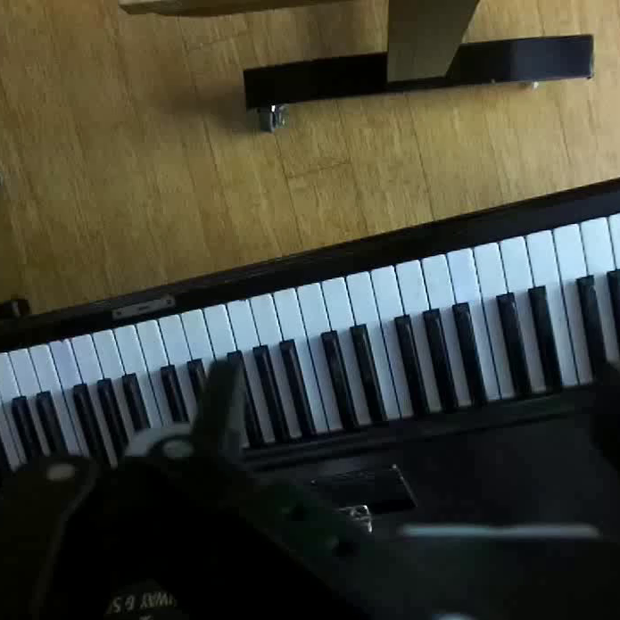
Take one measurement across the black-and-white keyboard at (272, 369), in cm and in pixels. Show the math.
Real size ≈ 14.5 cm
Opposite edges: (258, 294), (287, 440)
Apparent size = √((287 - 258)² + (440 - 294)²) = 149 px
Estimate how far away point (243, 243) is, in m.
1.366
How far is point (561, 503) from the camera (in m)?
0.585
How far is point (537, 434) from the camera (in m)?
0.580
